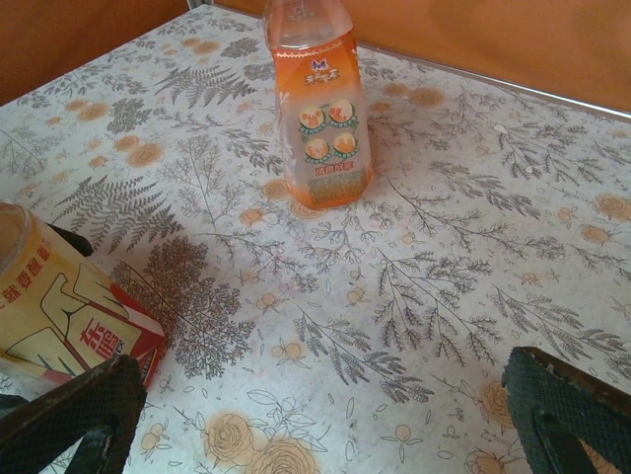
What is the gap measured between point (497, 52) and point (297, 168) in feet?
1.10

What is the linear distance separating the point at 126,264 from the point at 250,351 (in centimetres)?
14.9

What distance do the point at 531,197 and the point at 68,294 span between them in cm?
34.9

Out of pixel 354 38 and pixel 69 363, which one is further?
pixel 354 38

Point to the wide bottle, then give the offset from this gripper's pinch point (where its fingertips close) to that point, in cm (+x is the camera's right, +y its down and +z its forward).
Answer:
[317,110], offset (-0.1, -11.9, 16.1)

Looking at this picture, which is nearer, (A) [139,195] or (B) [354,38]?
(B) [354,38]

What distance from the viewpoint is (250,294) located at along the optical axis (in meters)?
0.30

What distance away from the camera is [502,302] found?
27.5 centimetres

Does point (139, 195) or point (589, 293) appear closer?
point (589, 293)

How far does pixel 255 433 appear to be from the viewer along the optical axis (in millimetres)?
240

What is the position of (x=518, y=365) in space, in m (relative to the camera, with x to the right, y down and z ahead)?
(0.047, 0.029, 0.090)

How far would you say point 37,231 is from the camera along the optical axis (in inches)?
7.22

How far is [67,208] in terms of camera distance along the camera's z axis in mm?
395

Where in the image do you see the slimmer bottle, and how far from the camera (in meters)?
(54, 301), 0.189 meters

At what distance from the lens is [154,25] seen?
2.378 feet

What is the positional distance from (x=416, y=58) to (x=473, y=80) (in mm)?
86

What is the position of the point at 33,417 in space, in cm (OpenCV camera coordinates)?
(-4.7, 2.9, 6.3)

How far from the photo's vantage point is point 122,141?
460 mm

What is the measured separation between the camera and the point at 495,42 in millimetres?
457
